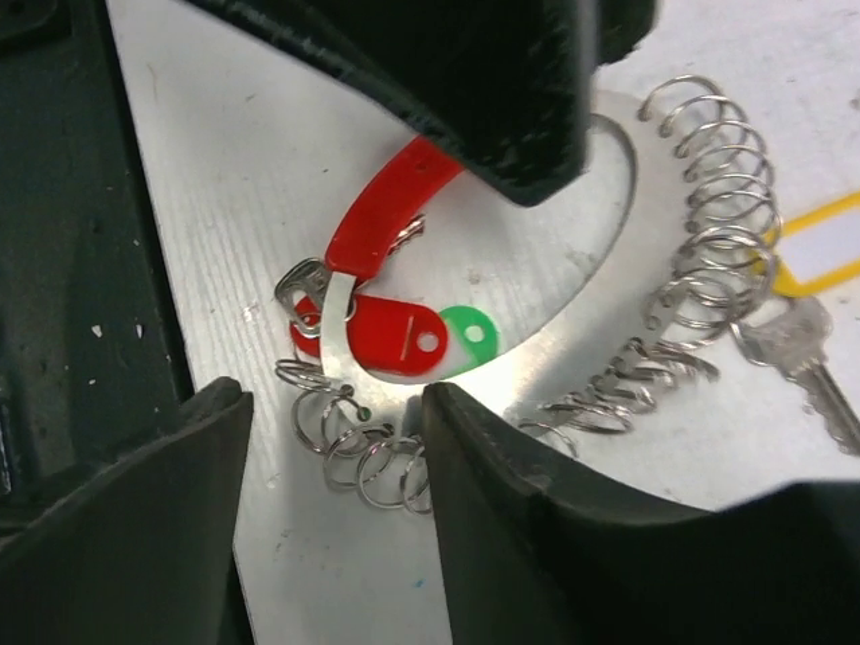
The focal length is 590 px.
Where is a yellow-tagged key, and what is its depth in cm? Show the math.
Location: (855, 234)
Endpoints: (825, 205), (855, 276)
Span in the image = √((855 − 825)² + (276 − 205)²) = 77 px
True span ≈ 2.2 cm
Depth = focal length × true span / span in the image = 590 × 2.2 / 77 = 16.9 cm
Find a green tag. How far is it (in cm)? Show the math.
Location: (470, 325)
Endpoints: (464, 305), (479, 365)
Span in the image = √((479 − 464)² + (365 − 305)²) = 62 px
True span ≈ 1.9 cm
Depth = focal length × true span / span in the image = 590 × 1.9 / 62 = 18.1 cm
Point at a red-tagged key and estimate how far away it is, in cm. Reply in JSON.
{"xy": [395, 329], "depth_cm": 17.7}
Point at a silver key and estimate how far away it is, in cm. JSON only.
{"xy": [784, 343], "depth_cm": 16.8}
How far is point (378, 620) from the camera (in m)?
0.169
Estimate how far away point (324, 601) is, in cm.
17.2
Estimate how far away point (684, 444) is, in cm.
16.7
